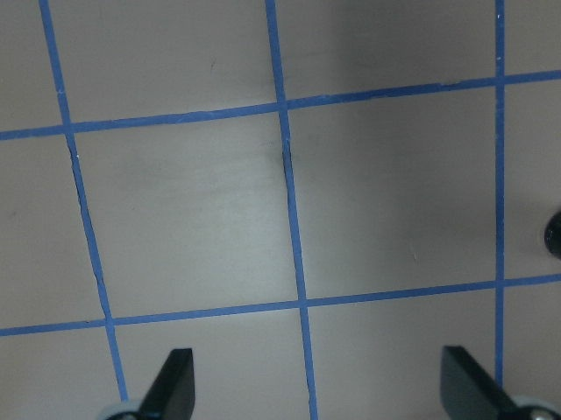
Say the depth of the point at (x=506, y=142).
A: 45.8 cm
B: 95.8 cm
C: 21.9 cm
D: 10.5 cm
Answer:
A
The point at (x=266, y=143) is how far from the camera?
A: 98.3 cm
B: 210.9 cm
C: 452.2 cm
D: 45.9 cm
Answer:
D
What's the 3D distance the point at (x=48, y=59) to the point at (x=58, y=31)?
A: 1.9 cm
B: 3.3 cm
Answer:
B
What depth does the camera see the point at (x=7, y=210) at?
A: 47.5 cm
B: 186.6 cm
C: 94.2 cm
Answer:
A
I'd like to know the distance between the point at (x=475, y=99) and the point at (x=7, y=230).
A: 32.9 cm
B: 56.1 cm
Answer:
B
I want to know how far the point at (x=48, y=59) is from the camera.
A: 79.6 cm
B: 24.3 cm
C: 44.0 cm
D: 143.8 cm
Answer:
C
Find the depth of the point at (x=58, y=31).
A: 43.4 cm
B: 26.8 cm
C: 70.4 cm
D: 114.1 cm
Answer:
A
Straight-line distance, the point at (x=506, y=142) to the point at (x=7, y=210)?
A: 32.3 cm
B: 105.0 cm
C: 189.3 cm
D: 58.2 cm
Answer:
D
